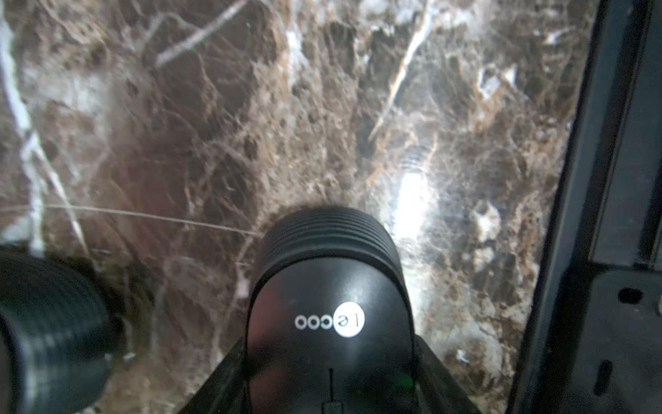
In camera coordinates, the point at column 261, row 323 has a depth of 72 mm.
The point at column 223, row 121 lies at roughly 94 mm from the camera.
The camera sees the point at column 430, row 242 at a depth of 102 mm.
